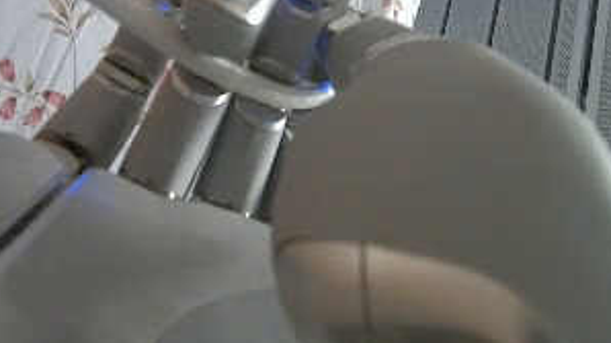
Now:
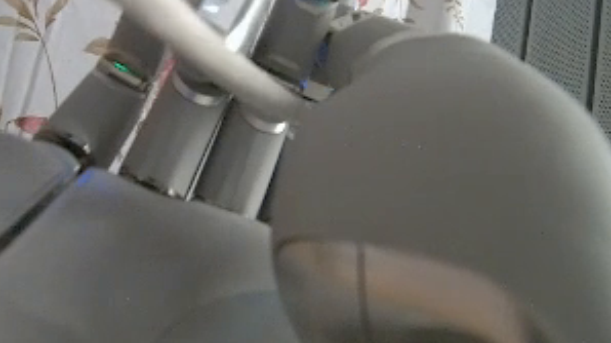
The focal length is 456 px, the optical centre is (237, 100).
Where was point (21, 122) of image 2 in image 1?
[47, 95]
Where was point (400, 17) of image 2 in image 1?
hidden
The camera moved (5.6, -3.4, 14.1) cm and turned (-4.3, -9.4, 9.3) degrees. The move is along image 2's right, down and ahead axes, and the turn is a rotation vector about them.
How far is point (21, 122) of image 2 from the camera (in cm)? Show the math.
In image 1: (47, 95)
Lens distortion: small
With the camera's turn undone = (47, 95) rotated by (4.3, 9.4, -9.3) degrees = (128, 85)
Parallax in x = 128 - 21 = 107 px
Pixels from centre = 128 - 237 = -109 px
Depth = (focal length * move right - pixels from centre * move ahead) / parallax = (456 * 5.6 - (-109) * 14.1) / 107 = (2553.6 - (-1536.9)) / 107 = 4090.5 / 107 = 38.2 cm
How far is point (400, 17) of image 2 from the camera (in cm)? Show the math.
In image 1: hidden, so can't triangulate
Depth ~ 55.2 cm
